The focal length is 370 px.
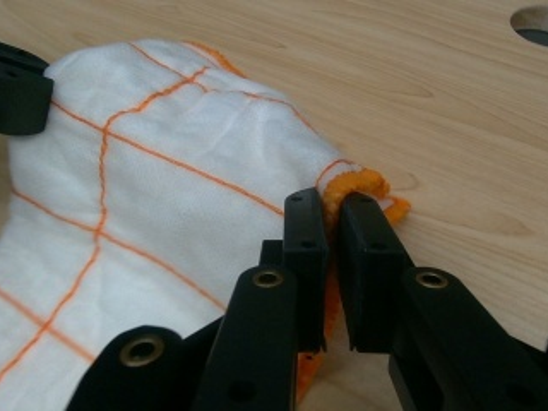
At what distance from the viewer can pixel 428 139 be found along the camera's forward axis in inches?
7.37

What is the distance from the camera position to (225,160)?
108 millimetres

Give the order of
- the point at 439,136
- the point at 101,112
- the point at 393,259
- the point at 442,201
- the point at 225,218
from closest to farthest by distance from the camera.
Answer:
the point at 393,259 < the point at 225,218 < the point at 101,112 < the point at 442,201 < the point at 439,136

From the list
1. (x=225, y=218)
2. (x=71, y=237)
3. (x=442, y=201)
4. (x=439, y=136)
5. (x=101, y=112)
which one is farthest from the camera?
(x=439, y=136)

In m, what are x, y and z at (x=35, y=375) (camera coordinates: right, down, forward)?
(-0.067, 0.048, 0.108)

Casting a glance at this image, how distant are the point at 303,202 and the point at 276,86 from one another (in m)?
0.148

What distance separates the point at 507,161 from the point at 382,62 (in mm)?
95

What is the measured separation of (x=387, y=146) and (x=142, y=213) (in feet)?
0.410

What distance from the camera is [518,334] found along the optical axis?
0.433 ft

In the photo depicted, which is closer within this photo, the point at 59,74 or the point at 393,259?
the point at 393,259

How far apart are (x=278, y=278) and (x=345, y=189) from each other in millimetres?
38

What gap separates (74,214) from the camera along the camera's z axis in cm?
13.8

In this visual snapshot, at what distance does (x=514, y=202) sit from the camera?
16.2 cm

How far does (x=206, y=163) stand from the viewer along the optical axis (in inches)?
4.22

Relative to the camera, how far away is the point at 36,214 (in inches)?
6.04

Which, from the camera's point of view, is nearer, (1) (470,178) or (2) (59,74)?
(2) (59,74)

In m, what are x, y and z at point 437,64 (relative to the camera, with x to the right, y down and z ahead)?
(0.099, -0.086, 0.220)

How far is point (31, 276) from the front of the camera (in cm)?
14.3

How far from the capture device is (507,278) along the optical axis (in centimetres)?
14.4

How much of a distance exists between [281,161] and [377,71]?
14.8 cm

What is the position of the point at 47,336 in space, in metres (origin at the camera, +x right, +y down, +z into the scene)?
(-0.071, 0.041, 0.119)

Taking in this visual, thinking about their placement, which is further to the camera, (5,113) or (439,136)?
(439,136)
